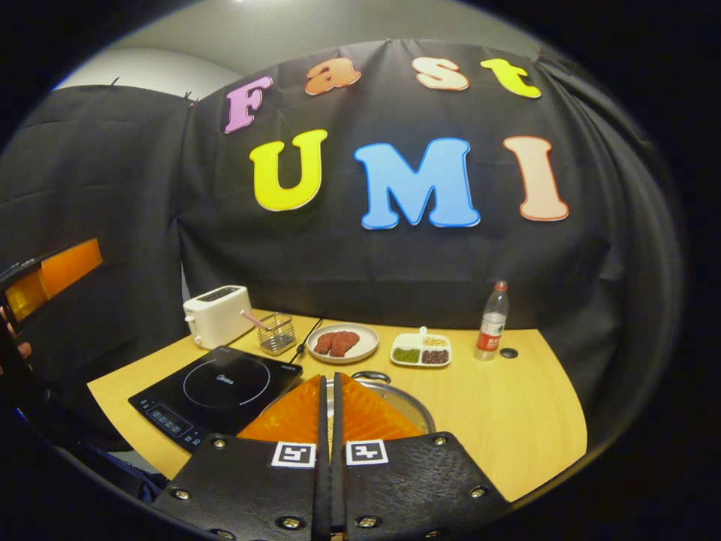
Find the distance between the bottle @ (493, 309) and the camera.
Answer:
approximately 521 millimeters
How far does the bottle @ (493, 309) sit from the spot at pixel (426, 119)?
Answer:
approximately 655 millimeters
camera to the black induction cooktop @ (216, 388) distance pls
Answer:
approximately 374 millimeters
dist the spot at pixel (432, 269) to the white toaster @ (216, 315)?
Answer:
approximately 676 millimeters
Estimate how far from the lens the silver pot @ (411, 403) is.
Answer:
approximately 350 millimeters
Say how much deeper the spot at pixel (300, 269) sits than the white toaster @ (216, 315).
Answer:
approximately 230 millimeters
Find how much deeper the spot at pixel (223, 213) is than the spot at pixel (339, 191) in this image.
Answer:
approximately 147 millimeters
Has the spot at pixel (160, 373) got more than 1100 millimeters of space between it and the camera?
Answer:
no
